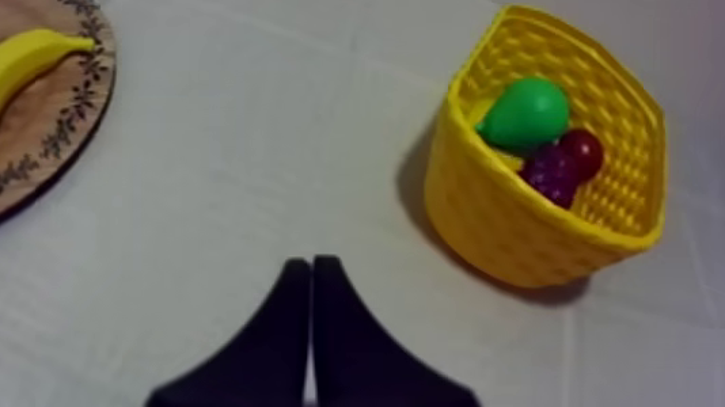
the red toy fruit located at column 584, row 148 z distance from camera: 429mm
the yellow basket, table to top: 106mm
